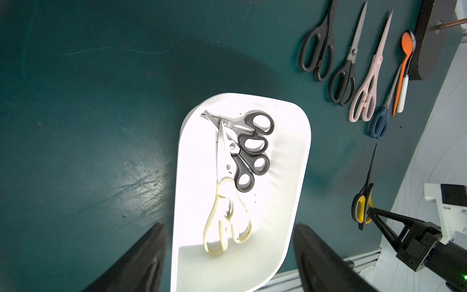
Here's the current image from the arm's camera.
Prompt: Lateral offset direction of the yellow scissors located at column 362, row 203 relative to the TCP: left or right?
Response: right

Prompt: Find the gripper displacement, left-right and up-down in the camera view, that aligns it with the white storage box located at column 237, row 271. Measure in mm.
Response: 9 millimetres right and 190 millimetres down

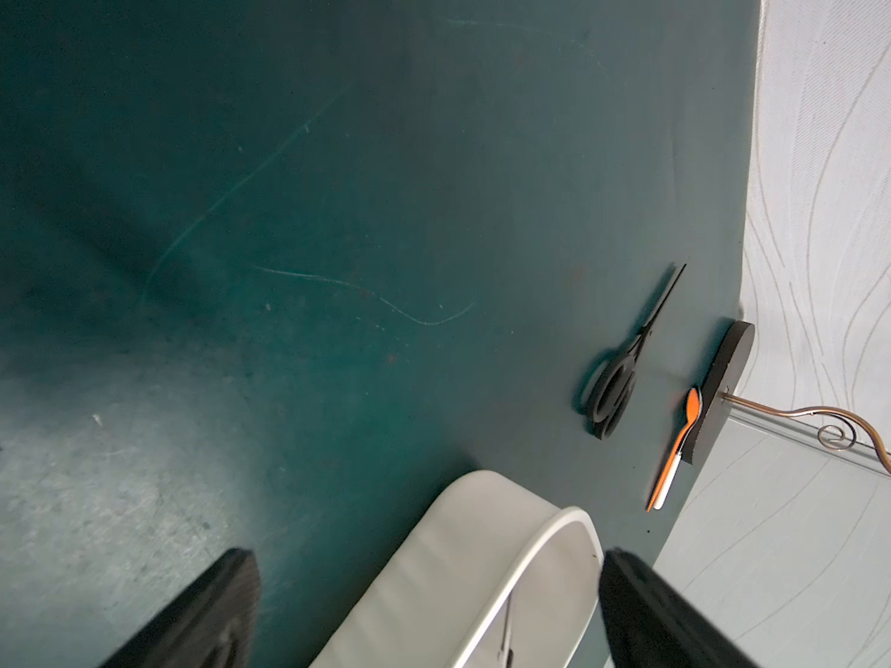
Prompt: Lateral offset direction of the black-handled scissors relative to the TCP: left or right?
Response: right

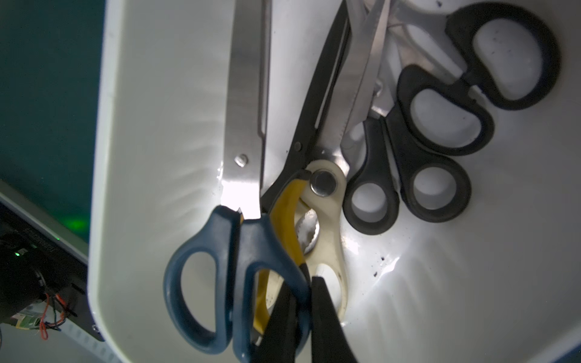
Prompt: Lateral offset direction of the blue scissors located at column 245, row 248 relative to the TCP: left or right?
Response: left

